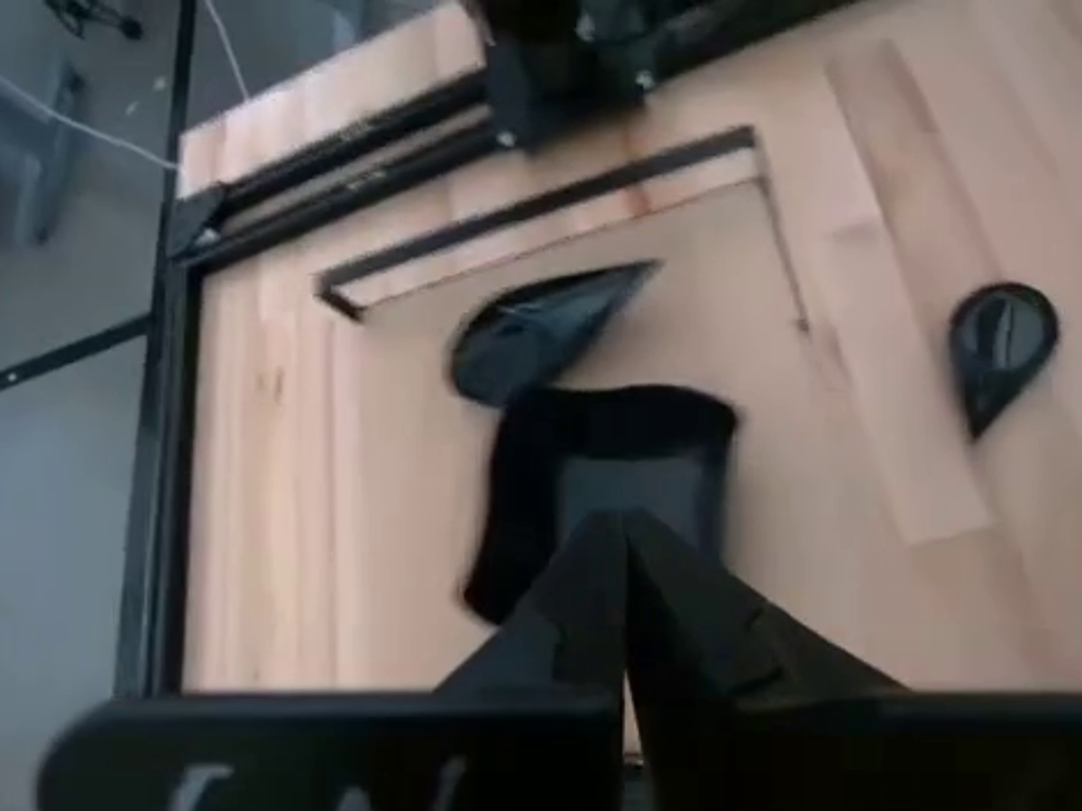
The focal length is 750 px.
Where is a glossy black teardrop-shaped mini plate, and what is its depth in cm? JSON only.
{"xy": [1002, 322], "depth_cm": 38.1}
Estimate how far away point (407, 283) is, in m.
0.56
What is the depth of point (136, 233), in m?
2.19
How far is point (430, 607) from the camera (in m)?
0.46
